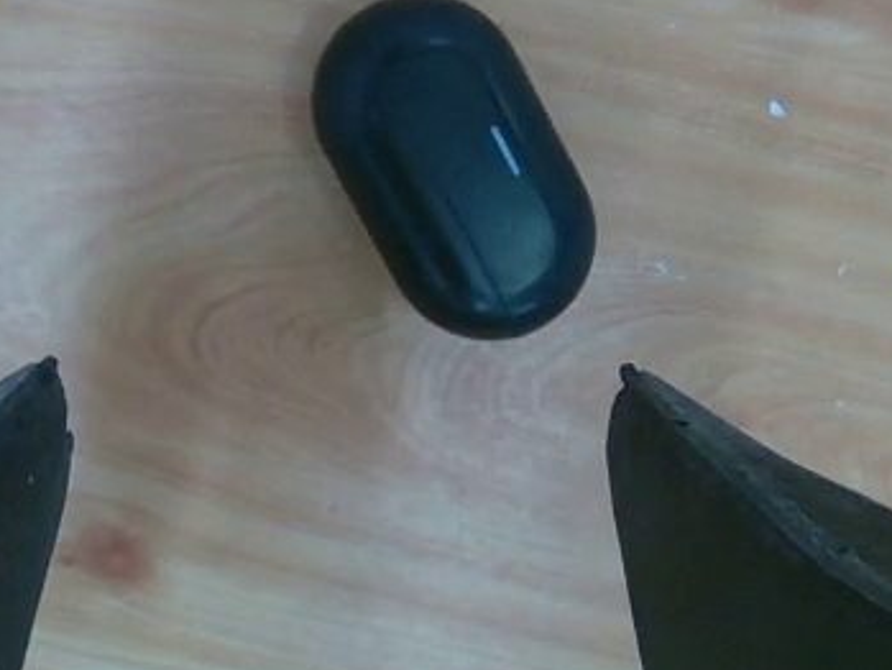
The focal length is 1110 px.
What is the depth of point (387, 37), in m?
0.195
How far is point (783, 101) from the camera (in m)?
0.226
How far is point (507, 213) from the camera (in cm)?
19.7
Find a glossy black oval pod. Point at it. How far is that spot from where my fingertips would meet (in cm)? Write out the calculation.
Where the fingertips would meet: at (336, 396), depth ≈ 14.9 cm
Glossy black oval pod: at (458, 177), depth ≈ 19.6 cm
Forward = object depth - fingertip depth = 19.6 - 14.9 = 4.7 cm
Right of the fingertips ≈ 2.1 cm
Down from the fingertips ≈ -3.3 cm
Straight-line distance = sqrt(forward^2 + right^2 + down^2) = sqrt(4.7^2 + 2.1^2 + (-3.3)^2) = 6.1 cm
